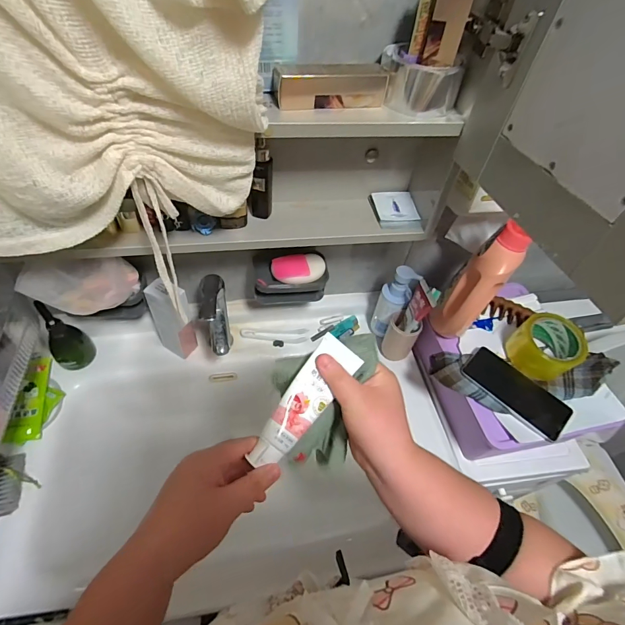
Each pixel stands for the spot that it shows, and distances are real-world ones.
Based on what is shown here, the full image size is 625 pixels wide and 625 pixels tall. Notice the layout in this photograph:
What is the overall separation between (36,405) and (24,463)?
9.2cm

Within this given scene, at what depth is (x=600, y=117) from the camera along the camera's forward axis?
0.979 ft

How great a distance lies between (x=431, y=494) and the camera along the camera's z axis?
315mm

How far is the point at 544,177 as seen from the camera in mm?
348

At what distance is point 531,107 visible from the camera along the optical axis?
35.1 cm

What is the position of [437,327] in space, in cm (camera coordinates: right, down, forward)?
(22.4, 2.6, 67.7)

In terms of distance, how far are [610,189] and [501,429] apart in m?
0.407

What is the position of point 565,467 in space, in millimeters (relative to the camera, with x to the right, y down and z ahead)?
(467, 287, 708)

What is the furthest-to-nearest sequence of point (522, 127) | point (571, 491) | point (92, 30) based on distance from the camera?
point (571, 491)
point (522, 127)
point (92, 30)

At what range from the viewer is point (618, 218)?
293 millimetres

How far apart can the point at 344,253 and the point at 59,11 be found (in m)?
0.559

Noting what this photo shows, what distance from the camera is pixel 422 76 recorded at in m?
0.431

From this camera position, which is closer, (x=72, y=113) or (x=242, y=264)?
(x=72, y=113)

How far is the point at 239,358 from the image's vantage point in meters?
0.779

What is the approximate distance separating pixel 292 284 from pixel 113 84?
39.8 cm

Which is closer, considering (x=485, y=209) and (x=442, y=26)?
(x=442, y=26)

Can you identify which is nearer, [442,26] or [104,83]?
[104,83]

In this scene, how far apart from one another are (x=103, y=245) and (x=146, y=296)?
0.442 feet

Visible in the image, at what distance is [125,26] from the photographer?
0.832 feet

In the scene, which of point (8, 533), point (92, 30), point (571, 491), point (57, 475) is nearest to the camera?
point (92, 30)

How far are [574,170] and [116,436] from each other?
827 mm

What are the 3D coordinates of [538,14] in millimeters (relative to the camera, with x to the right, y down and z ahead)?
(198, -261, 327)

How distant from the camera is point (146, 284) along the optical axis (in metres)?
0.620
